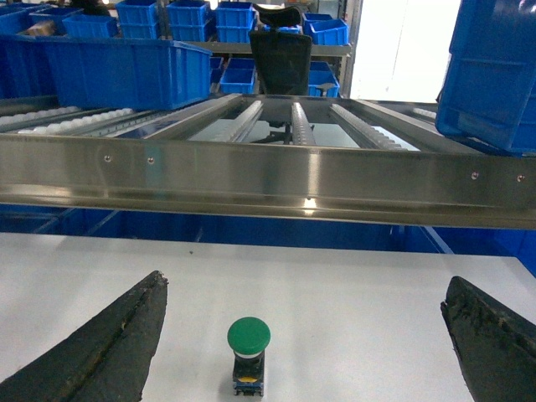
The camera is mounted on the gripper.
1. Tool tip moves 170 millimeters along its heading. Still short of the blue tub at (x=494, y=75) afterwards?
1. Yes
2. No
1
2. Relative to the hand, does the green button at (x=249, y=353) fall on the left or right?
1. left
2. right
1
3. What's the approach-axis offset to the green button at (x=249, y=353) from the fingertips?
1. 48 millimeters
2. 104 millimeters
2
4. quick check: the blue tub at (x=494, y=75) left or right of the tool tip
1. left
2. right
2
